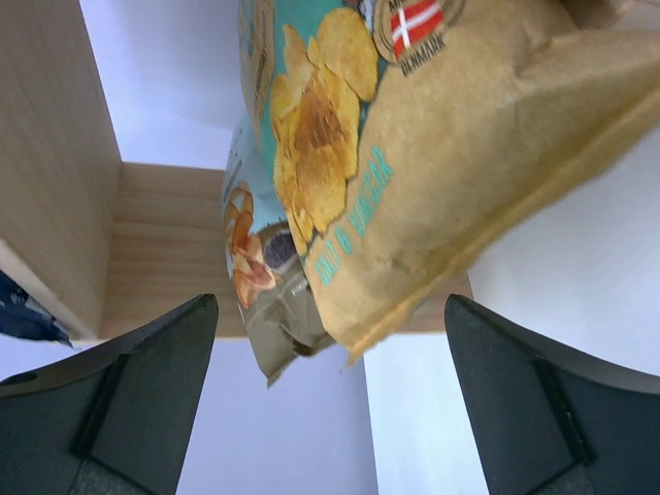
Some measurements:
[request] Which one is deeper in the image, the Cassava bag at pixel (262, 300) or the spot at pixel (530, 74)?
[reply] The Cassava bag at pixel (262, 300)
[request] Hey, which is nearer the camera, the spot at pixel (370, 303) or the spot at pixel (530, 99)?
[reply] The spot at pixel (530, 99)
[request] Tell me the distance between the camera and the spot at pixel (300, 274).
[reply] 27.2 centimetres
